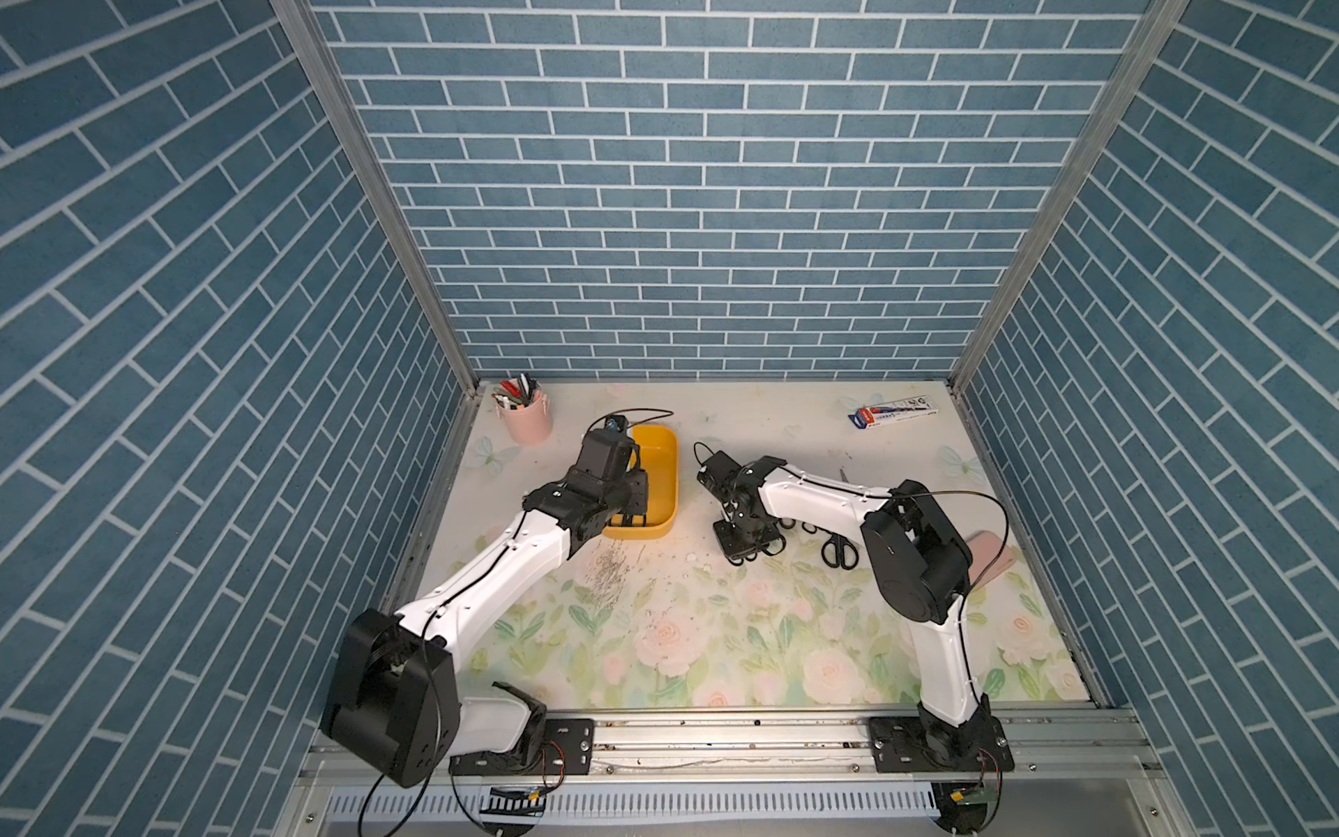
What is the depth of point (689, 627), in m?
0.871
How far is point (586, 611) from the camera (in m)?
0.883
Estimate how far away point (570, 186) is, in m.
0.908
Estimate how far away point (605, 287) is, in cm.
107.0
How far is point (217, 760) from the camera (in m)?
0.602
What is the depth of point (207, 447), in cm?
59.0
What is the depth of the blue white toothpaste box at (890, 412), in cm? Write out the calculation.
Edges: (850, 420), (931, 403)
Real span ≈ 19.5 cm
Span in the image = √((931 - 850)² + (420 - 403)²) = 83 px
Focal length ≈ 510 px
Depth = focal length × real span / span in the image = 510 × 19.5 / 83 = 119.8 cm
